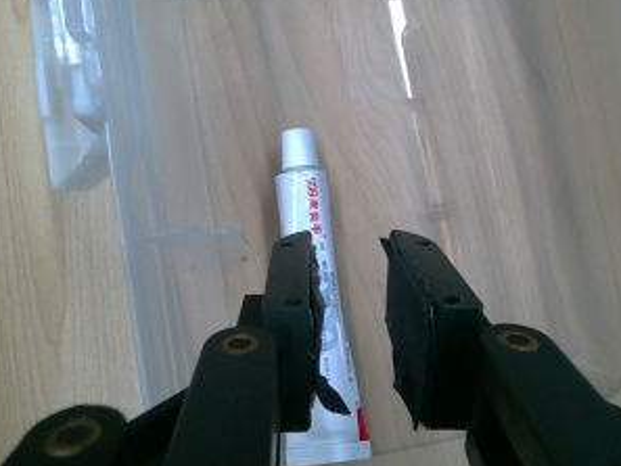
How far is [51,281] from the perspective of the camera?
189 millimetres

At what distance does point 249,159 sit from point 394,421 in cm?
12.8

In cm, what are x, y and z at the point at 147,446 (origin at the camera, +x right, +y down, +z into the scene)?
(-2.3, 3.0, 6.3)

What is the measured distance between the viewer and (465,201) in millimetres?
204

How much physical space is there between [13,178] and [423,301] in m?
0.188

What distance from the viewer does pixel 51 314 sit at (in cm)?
18.8

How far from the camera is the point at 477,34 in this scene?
8.33 inches

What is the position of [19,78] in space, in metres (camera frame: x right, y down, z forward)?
(-0.126, -0.067, 0.197)

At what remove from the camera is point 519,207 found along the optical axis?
205mm

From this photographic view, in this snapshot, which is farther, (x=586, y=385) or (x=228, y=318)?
(x=228, y=318)

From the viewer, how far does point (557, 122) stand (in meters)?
0.210

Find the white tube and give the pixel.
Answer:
(320, 299)

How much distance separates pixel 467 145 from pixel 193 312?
14.2cm

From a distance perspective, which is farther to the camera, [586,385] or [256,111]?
[256,111]

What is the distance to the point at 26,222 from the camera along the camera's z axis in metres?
0.191

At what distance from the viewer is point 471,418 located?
0.076m

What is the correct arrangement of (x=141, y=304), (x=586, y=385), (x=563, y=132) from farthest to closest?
(x=563, y=132) → (x=141, y=304) → (x=586, y=385)

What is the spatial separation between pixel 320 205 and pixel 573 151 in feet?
0.412
